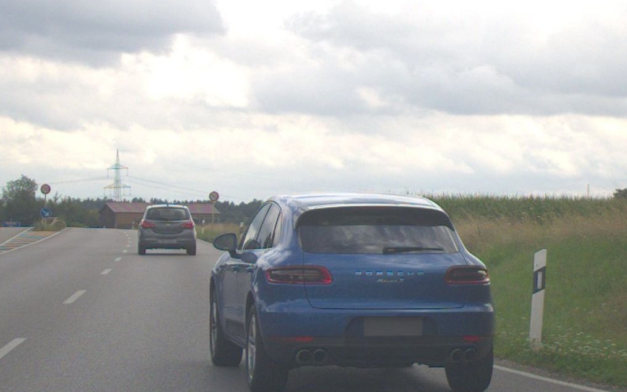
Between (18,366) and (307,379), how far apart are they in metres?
4.11

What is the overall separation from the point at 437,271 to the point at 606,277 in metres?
14.5

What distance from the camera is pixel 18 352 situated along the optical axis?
67.6 feet

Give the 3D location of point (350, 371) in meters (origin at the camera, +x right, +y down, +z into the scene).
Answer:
(0.27, 1.30, 15.76)

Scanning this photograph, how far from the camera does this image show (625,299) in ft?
92.7

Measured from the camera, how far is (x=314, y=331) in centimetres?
1557

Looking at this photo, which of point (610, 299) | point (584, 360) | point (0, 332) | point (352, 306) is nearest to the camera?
point (352, 306)

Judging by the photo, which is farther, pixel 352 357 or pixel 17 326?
pixel 17 326

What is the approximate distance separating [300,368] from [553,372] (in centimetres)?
401

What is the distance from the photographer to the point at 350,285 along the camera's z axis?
15620mm

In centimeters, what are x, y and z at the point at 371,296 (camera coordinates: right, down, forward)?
(42, 73, 1553)

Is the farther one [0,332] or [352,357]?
[0,332]

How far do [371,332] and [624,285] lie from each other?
14.2 meters

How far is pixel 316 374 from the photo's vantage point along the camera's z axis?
15809 millimetres

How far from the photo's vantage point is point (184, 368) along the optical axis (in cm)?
1913

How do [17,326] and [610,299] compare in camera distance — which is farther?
[610,299]

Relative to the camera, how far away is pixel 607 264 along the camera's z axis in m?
31.1

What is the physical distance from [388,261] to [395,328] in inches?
20.7

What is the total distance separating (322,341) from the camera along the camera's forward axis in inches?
609

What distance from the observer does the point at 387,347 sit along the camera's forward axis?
15560mm

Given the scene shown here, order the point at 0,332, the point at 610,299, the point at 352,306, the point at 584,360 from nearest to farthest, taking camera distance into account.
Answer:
the point at 352,306
the point at 584,360
the point at 0,332
the point at 610,299

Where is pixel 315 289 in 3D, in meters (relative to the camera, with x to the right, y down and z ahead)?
(0.02, 0.68, 15.60)

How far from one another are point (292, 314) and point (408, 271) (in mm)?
937
